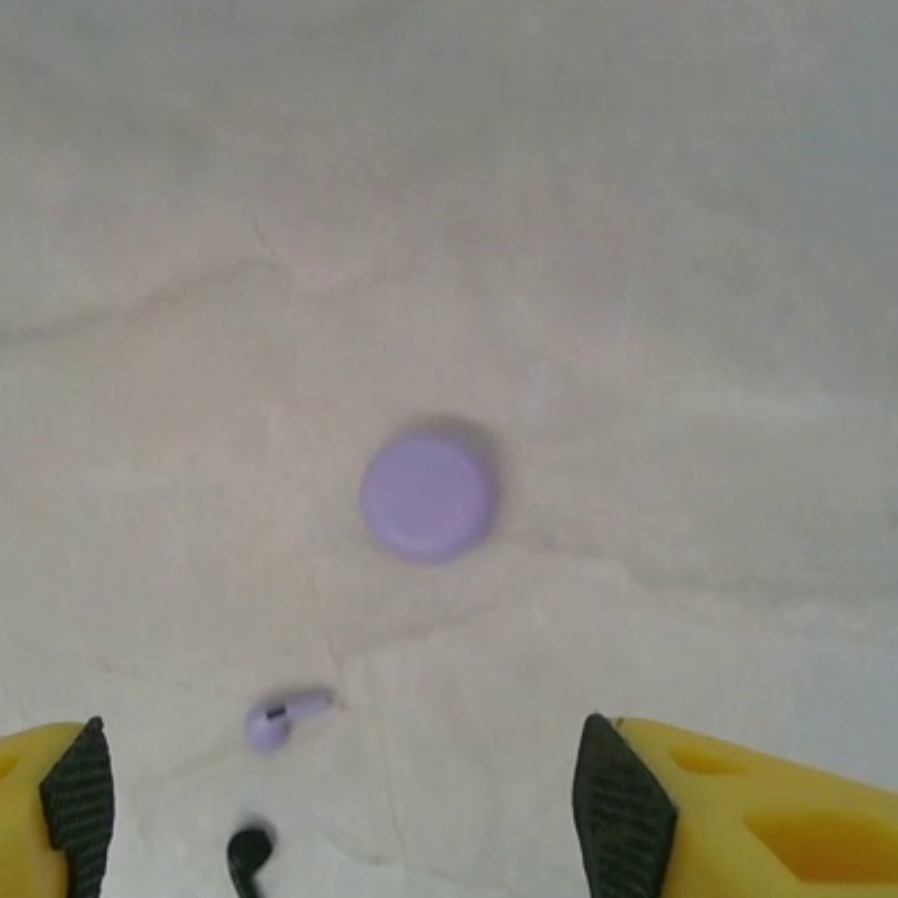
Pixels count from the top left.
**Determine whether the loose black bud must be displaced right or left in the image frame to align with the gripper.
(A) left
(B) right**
(B)

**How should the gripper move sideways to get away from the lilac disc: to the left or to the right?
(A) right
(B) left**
(B)

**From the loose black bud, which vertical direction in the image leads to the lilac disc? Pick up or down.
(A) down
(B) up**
(B)

